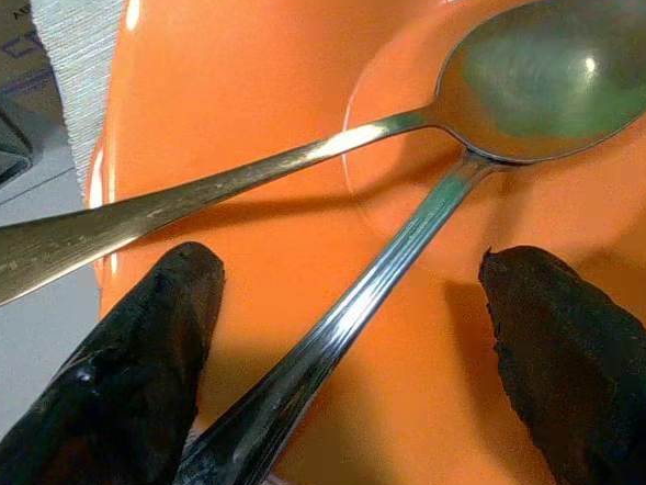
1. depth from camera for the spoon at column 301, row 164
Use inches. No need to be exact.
4 in
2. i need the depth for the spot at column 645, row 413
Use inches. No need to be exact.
2 in
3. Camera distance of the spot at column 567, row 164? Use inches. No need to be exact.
5 in
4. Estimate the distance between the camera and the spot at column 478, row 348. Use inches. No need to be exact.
4 in
